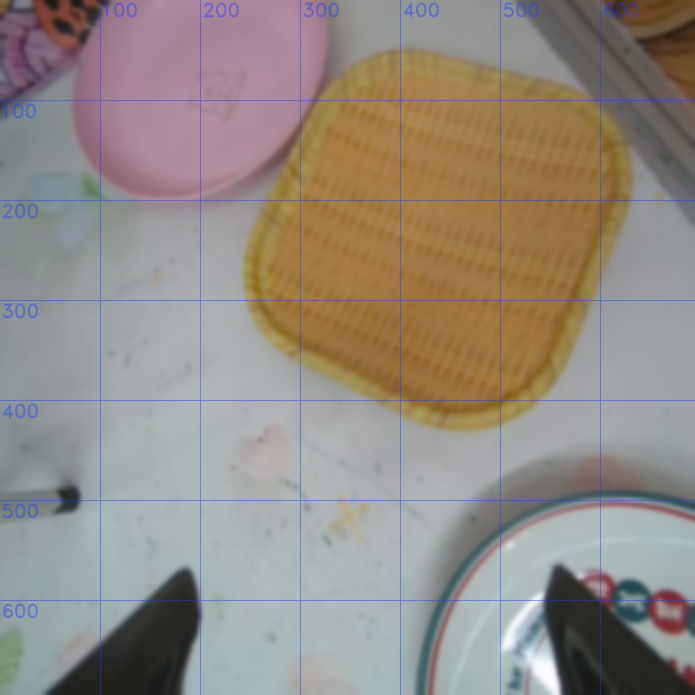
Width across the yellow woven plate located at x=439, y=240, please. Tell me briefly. 19.8 cm
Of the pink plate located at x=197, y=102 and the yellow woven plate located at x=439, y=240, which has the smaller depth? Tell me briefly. The yellow woven plate is closest.
